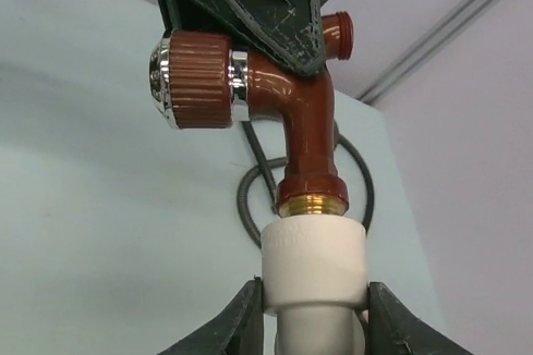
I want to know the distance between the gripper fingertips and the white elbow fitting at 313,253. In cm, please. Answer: Close to 2.2 centimetres.
